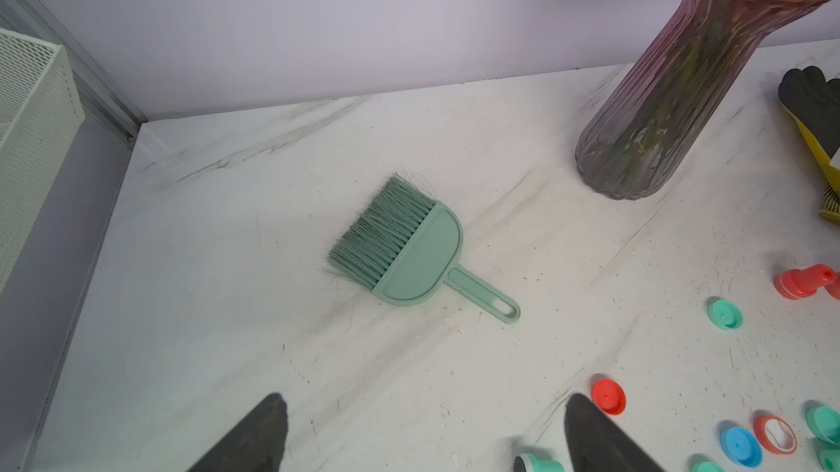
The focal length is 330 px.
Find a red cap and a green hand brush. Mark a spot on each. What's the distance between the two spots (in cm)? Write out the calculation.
Red cap: pixel (608, 394), depth ≈ 28.7 cm
Green hand brush: pixel (397, 252), depth ≈ 34.5 cm
Gap across the image ≈ 22.2 cm
Depth gap = 34.5 - 28.7 = 5.8 cm
Total distance = √(gap across the image² + depth gap²) = √(22.2² + 5.8²) = 22.9 cm
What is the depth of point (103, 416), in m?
0.284
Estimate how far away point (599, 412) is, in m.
0.084
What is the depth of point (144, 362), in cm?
30.4
